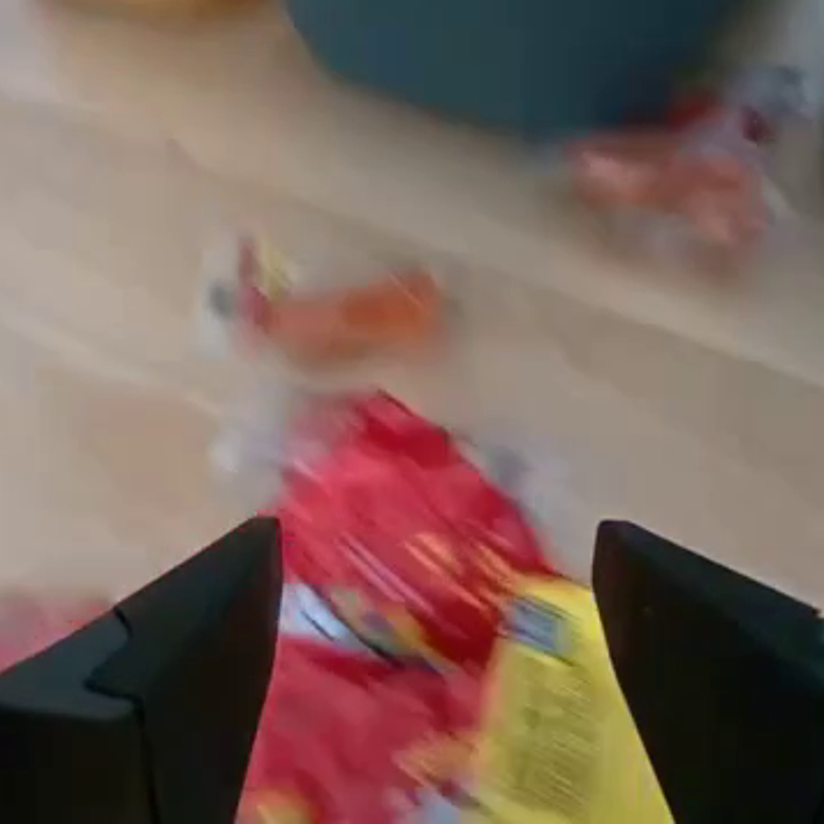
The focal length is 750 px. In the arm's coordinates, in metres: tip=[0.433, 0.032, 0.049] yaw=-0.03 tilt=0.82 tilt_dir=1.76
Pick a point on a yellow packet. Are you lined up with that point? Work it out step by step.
Yellow packet: pixel (552, 721)
Where the gripper would land, going straight down: (469, 591)
Gap right in the image: about 0.014 m
Gap up in the image: about -0.024 m
Image right, in the arm's axes = (cos(yaw), sin(yaw)) = (cos(-0.03), sin(-0.03)) = (1.000, -0.030)
Image up, in the arm's axes = (-sin(yaw), cos(yaw)) = (0.030, 1.000)
Move = gap right * image right + gap up * image up = 0.014 * (1.000, -0.030) + (-0.024) * (0.030, 1.000) = (0.013, -0.024) m
Target = tip + move = (0.433, 0.032) + (0.013, -0.024) = (0.446, 0.008) m
Length of the move = sqrt(0.013^2 + (-0.024)^2) = 0.027 m
Lined up (within 0.02 m)? 0.027 >= 0.02, so no
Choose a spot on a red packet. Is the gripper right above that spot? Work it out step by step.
Red packet: pixel (392, 568)
Where the gripper would land, going straight down: (469, 591)
Gap right in the image: about -0.014 m
Gap up in the image: about 0.006 m
Image right, in the arm's axes = (cos(yaw), sin(yaw)) = (cos(-0.03), sin(-0.03)) = (1.000, -0.030)
Image up, in the arm's axes = (-sin(yaw), cos(yaw)) = (0.030, 1.000)
Move = gap right * image right + gap up * image up = -0.014 * (1.000, -0.030) + 0.006 * (0.030, 1.000) = (-0.014, 0.006) m
Target = tip + move = (0.433, 0.032) + (-0.014, 0.006) = (0.419, 0.038) m
Length of the move = sqrt((-0.014)^2 + 0.006^2) = 0.015 m
Lined up (within 0.02 m)? 0.015 < 0.02, so yes
